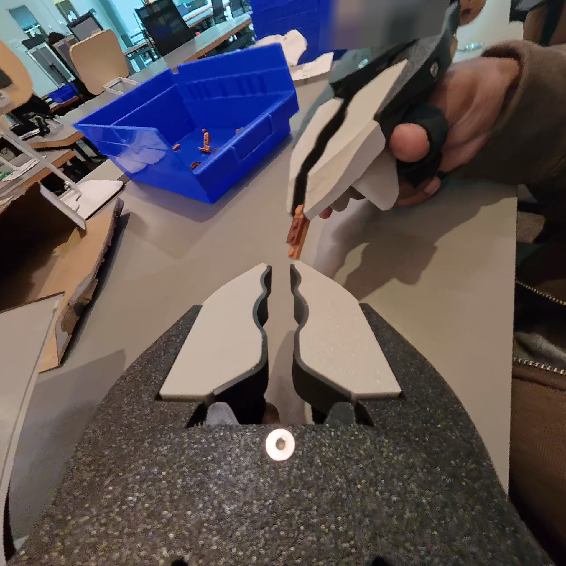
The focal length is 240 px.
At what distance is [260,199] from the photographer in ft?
0.971

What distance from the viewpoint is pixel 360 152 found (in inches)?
4.74

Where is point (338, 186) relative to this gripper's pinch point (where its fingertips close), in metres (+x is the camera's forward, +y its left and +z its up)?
(-0.019, -0.030, 0.041)

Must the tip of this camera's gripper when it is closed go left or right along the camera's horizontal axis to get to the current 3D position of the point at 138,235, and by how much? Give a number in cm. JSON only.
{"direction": "left", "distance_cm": 19.8}

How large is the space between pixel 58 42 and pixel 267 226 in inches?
151.73

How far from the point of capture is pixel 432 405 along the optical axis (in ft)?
0.199

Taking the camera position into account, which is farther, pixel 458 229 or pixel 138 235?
pixel 138 235

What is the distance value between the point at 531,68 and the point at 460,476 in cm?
24.0

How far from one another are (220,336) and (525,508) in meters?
0.183

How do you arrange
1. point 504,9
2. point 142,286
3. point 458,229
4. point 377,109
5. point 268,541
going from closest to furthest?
point 268,541
point 377,109
point 458,229
point 142,286
point 504,9

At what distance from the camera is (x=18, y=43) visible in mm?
4563

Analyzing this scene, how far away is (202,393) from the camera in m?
0.064

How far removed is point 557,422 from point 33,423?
0.360 metres

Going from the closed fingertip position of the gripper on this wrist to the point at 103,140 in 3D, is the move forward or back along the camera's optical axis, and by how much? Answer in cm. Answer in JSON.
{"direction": "forward", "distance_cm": 20.8}

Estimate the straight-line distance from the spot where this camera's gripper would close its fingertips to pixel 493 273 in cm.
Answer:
14.7

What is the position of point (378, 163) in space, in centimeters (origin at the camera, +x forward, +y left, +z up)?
(13.9, -5.6, 7.0)

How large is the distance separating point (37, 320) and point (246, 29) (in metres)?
3.411

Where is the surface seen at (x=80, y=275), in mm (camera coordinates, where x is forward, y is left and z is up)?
(302, 258, 10)

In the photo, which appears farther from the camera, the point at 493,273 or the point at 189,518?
the point at 493,273

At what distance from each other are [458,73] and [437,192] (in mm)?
95

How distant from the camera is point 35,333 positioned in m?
0.153

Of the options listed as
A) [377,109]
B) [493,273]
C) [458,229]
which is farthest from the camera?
[458,229]

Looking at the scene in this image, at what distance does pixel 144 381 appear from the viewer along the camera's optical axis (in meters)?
0.067

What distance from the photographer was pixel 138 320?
0.233 metres

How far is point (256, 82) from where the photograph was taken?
1.174 feet

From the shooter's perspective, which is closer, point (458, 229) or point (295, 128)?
point (458, 229)

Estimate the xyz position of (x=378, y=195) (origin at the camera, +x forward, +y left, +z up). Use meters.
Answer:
(0.148, -0.059, 0.054)
